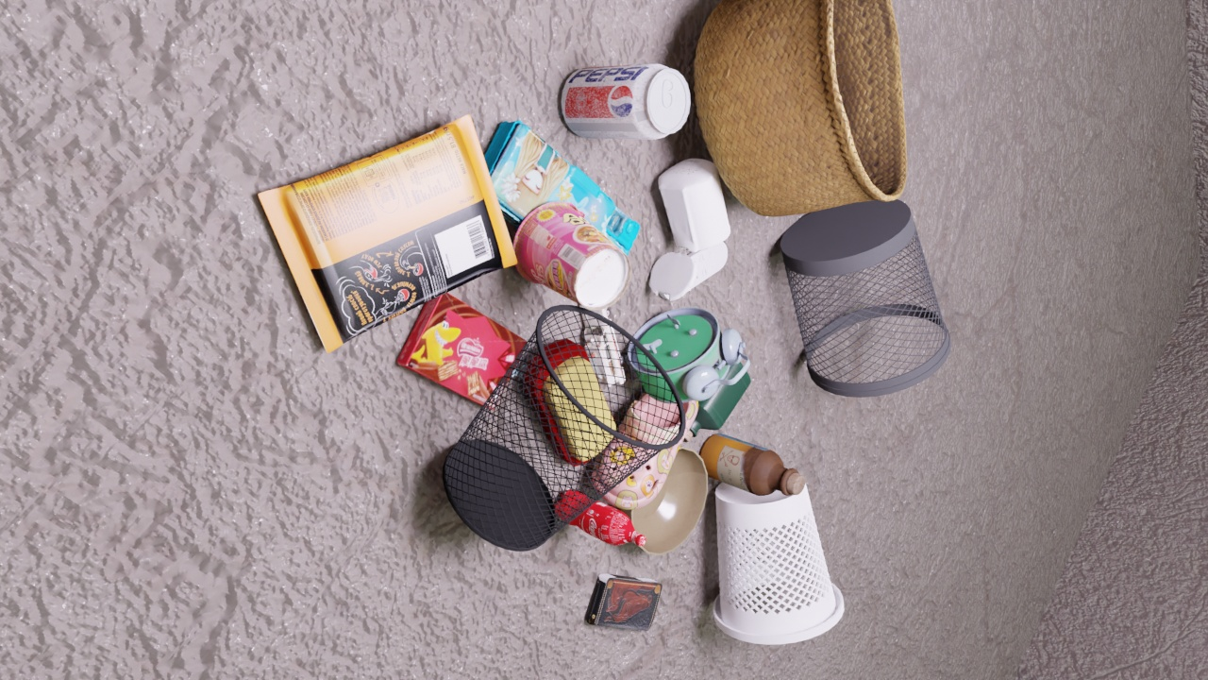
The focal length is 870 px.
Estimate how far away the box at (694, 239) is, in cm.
110.2
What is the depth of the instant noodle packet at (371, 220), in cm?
84.1
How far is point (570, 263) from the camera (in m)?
0.875
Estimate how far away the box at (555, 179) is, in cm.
98.2
